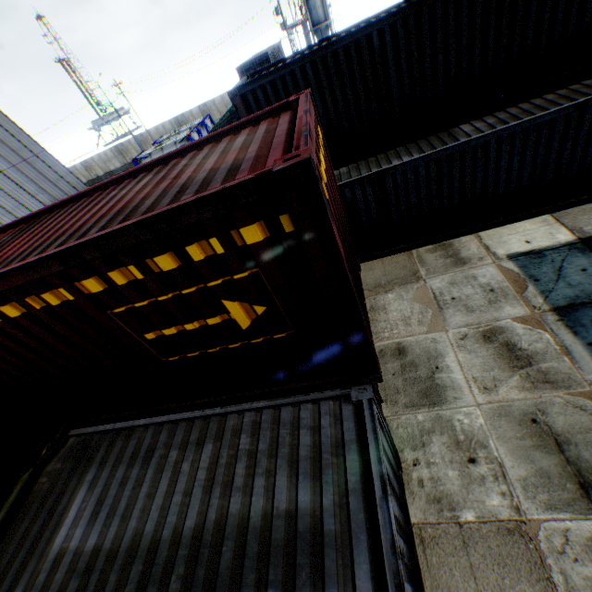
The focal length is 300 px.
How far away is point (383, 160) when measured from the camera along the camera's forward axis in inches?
351

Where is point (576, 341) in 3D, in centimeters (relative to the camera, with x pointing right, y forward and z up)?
(589, 621, -96)

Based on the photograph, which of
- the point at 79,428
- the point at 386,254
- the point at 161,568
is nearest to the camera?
the point at 161,568

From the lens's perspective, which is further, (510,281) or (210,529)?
(510,281)

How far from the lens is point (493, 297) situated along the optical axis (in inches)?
301

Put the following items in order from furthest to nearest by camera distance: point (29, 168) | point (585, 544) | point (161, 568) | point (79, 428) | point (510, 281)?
point (29, 168)
point (510, 281)
point (79, 428)
point (585, 544)
point (161, 568)

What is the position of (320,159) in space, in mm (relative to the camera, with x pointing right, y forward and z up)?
(244, 2943, 1357)

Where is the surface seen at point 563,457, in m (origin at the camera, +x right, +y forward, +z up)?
(4.54, 5.02, -2.74)

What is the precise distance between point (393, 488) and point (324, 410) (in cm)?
126

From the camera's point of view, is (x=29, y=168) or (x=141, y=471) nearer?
(x=141, y=471)

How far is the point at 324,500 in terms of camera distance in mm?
3299

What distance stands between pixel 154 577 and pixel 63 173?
3789 centimetres

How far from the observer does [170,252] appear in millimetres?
2678

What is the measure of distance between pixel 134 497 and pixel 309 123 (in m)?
5.23

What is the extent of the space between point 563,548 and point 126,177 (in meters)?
8.63

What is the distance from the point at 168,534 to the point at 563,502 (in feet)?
19.3

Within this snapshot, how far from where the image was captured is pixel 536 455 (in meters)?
5.16

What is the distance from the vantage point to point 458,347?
7051 millimetres

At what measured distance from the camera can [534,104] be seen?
26.2 ft

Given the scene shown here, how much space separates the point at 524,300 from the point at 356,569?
7192 millimetres

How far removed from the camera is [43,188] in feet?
90.9

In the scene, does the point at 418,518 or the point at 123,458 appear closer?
the point at 123,458

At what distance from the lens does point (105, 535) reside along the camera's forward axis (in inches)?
155
